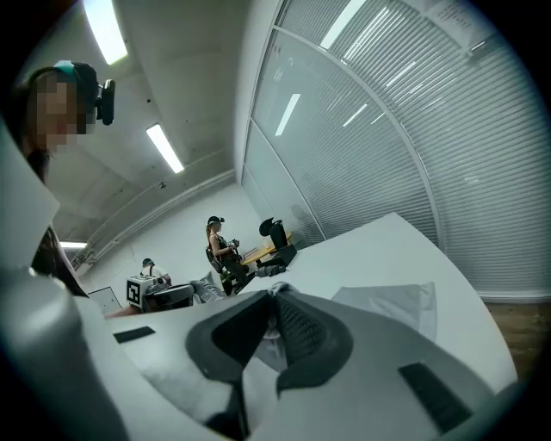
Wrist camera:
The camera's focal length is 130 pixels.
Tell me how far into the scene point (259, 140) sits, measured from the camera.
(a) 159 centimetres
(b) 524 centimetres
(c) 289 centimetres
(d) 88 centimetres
a
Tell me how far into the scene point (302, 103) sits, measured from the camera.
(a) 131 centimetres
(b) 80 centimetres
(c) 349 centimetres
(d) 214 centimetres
b
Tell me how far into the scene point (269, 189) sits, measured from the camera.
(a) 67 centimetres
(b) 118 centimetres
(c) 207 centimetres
c
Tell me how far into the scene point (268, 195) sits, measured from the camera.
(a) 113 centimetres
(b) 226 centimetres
b
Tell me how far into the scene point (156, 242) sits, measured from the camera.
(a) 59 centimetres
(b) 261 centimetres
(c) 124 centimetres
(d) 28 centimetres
b
